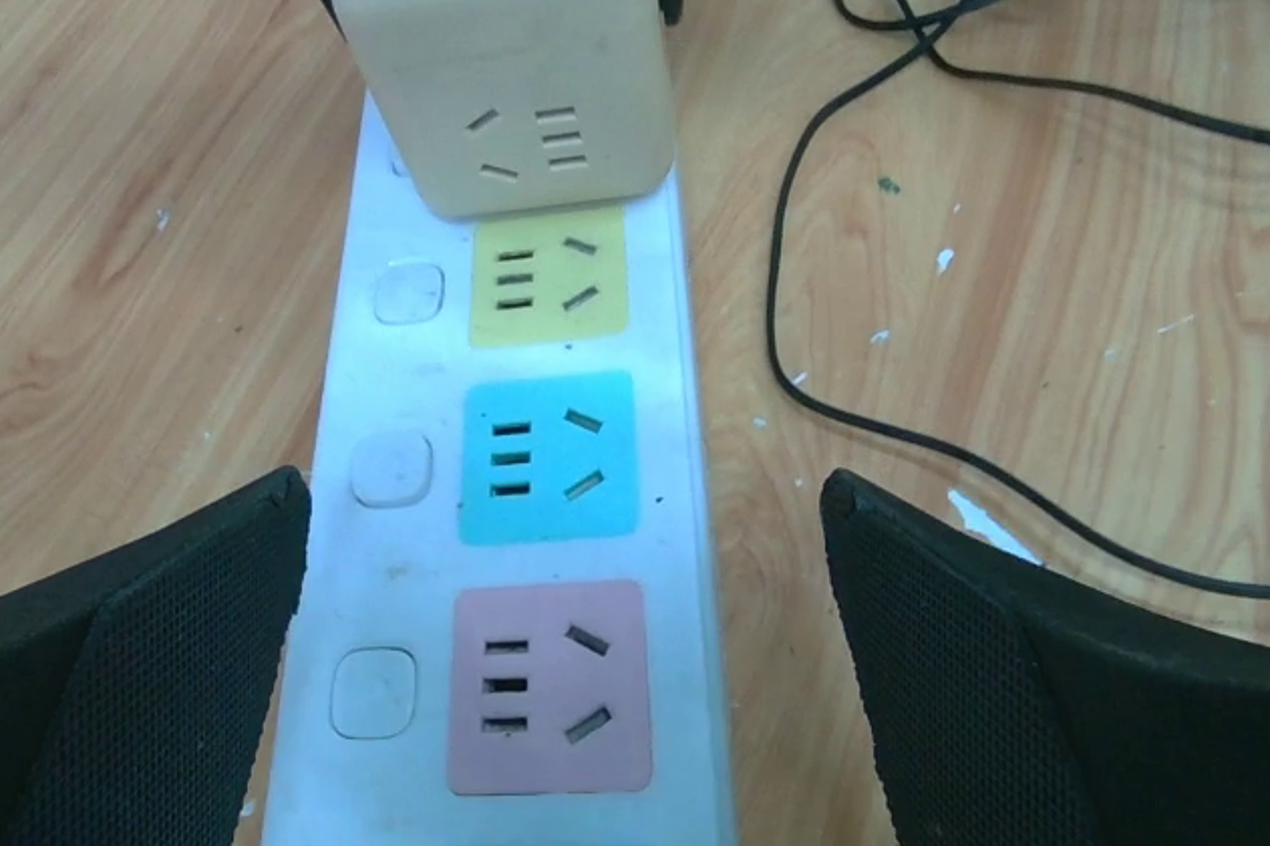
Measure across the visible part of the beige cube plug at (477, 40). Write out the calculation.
Actual size ≈ 5.5 cm
Edge pixels: (354, 57), (659, 15)
Apparent size = √((659 - 354)² + (57 - 15)²) = 308 px
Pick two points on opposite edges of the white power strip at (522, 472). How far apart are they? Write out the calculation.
Actual size ≈ 7.7 cm
Edge pixels: (310, 472), (703, 472)
Apparent size = 703 - 310 = 393 px
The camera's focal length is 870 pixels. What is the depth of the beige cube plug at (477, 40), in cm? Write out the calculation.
Distance from the camera = focal length · actual size / apparent size = 870 · 5.5 / 308 = 15.5 cm
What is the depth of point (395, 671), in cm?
15.1
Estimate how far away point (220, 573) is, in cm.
11.0
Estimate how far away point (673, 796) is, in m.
0.133
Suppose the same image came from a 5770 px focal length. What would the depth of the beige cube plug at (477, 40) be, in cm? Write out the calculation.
Distance from the camera = focal length · actual size / apparent size = 5770 · 5.5 / 308 = 103.0 cm
